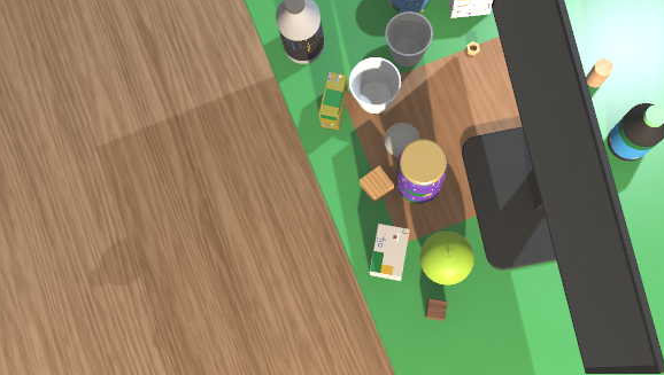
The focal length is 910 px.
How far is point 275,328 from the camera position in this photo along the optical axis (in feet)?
6.96

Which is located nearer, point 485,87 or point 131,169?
point 485,87

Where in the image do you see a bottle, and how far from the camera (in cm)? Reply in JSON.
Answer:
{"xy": [639, 132], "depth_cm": 136.2}

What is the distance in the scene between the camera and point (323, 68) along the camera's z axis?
1.54 metres

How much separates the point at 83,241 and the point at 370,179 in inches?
39.20

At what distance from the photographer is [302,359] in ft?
6.90

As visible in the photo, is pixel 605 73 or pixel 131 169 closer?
pixel 605 73

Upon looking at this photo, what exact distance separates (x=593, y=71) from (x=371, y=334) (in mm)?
891

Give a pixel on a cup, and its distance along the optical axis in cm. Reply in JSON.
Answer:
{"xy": [375, 84], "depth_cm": 152.1}

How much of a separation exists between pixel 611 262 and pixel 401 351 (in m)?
0.47

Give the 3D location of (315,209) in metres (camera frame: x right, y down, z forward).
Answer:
(-0.040, 0.052, 2.172)

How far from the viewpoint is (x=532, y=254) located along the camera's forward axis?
1.45 metres

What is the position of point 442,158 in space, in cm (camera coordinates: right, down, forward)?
(16.1, -4.2, 134.1)

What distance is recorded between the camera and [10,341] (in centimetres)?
214.5

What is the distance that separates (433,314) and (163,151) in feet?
3.35

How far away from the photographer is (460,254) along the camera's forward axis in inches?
54.65

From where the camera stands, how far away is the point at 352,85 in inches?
57.07

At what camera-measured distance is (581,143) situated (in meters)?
1.07
